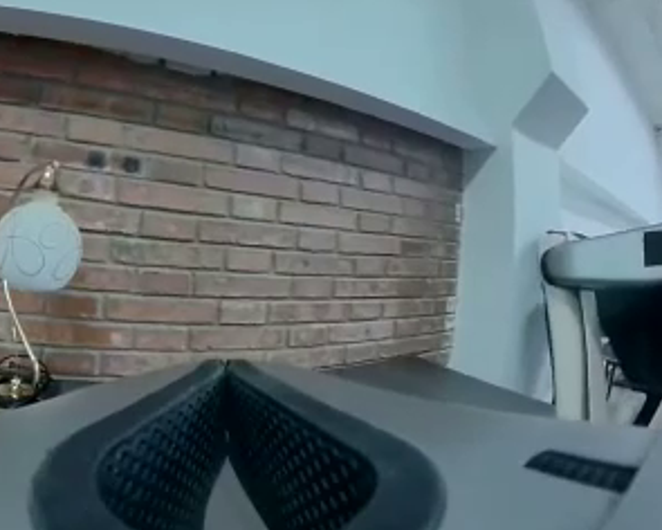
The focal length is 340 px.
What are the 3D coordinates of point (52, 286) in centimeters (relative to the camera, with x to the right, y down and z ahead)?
(-35.2, 4.4, 34.7)

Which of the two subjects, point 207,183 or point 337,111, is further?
point 337,111

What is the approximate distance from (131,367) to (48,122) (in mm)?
507

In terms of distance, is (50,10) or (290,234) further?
(290,234)

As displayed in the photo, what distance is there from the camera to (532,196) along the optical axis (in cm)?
105.9

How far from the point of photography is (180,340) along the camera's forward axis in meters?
0.64

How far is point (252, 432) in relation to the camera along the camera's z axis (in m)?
0.10

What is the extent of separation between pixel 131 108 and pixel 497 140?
101.9 centimetres

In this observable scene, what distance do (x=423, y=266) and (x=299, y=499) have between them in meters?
1.00

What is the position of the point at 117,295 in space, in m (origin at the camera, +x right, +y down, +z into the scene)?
(-0.391, 0.072, 0.558)

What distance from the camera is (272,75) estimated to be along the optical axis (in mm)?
594

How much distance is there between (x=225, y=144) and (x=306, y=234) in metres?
0.28

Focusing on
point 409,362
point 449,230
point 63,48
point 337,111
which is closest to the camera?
point 63,48

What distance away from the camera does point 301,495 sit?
83 mm

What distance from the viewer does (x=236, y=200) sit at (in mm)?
678

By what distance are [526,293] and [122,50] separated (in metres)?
1.24

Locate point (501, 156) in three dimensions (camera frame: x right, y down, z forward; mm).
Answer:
(528, -304, 999)

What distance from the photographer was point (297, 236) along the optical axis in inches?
30.56

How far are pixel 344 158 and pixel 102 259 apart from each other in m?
0.61

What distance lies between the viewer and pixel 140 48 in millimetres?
453

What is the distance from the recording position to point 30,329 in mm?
465

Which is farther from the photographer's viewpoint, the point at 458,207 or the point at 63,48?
the point at 458,207

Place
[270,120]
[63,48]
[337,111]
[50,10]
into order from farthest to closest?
[337,111]
[270,120]
[63,48]
[50,10]
